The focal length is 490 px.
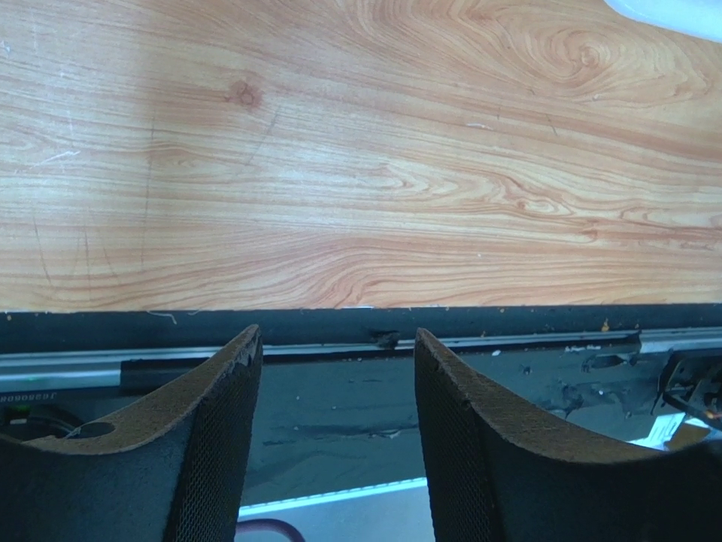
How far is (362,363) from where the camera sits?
325mm

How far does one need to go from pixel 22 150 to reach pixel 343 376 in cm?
21.7

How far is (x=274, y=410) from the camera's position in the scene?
0.312m

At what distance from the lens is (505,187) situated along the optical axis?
30.8 centimetres

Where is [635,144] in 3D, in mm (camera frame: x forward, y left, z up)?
(333, -183, 85)

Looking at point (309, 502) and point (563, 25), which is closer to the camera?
point (563, 25)

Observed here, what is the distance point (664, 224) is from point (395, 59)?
26.1 cm

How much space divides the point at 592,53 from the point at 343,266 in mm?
191

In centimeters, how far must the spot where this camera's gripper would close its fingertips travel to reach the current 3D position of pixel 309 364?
16.8

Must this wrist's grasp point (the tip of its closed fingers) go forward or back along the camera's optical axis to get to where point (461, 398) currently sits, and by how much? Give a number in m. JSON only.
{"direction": "back", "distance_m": 0.057}

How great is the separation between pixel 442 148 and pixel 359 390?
167 millimetres

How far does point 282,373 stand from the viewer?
30.5 cm

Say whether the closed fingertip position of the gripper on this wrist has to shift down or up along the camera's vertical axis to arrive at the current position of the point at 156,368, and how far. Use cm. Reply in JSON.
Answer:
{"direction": "down", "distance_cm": 3.5}

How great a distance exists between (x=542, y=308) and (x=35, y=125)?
0.344 meters

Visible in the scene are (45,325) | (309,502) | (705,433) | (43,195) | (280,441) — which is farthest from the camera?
(705,433)

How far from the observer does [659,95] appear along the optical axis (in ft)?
1.059

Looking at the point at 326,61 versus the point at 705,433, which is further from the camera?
the point at 705,433

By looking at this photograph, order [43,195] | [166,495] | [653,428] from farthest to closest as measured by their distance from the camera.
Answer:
[653,428] → [43,195] → [166,495]

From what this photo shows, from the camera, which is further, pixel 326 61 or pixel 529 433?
pixel 326 61

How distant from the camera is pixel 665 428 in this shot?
1.664 ft

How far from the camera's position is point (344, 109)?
9.80 inches

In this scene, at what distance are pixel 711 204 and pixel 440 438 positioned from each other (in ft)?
1.291

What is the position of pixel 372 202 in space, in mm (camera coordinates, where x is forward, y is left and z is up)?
(278, -6, 38)

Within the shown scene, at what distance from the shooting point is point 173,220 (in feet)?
0.788

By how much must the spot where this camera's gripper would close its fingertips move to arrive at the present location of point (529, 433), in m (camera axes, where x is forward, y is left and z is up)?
(-0.073, -0.033, -0.004)

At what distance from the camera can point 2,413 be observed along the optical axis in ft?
0.768

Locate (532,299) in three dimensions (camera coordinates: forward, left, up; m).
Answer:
(0.362, -0.125, -0.021)
